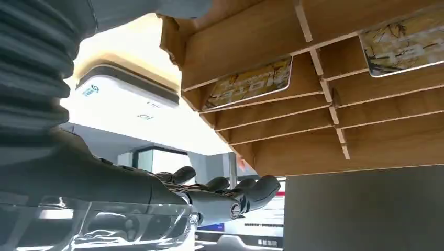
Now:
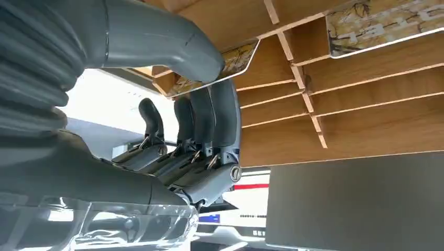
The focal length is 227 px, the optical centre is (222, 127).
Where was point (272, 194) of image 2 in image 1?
[289, 202]
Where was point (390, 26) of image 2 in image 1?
[430, 47]
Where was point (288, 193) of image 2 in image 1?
[306, 203]
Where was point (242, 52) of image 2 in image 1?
[277, 68]
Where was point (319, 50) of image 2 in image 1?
[349, 67]
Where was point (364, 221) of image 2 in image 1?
[386, 233]
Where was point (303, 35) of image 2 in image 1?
[332, 51]
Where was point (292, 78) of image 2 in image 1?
[318, 91]
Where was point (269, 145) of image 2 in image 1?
[290, 156]
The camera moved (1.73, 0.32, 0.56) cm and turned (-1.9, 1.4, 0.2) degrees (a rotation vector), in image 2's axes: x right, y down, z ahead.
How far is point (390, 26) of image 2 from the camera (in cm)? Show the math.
Same point in image 1: (430, 47)
Lens distortion: small
Corrected for the turn = (430, 47) rotated by (1.9, -1.4, -0.2) degrees = (422, 40)
Shift in x = 422 − 390 = 32 px
Pixels from centre = 422 − 222 = 200 px
Depth = (focal length × move right − pixels from centre × move ahead) / shift = (227 × 1.73 − 200 × 0.56) / 32 = (392.71 − 112) / 32 = 280.71 / 32 = 8.8 cm
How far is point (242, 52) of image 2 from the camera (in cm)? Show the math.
Same point in image 1: (277, 68)
Lens distortion: small
Corrected for the turn = (277, 68) rotated by (1.9, -1.4, -0.2) degrees = (271, 60)
Shift in x = 271 − 242 = 29 px
Pixels from centre = 271 − 222 = 49 px
Depth = (focal length × move right − pixels from centre × move ahead) / shift = (227 × 1.73 − 49 × 0.56) / 29 = (392.71 − 27.44) / 29 = 365.27 / 29 = 12.6 cm
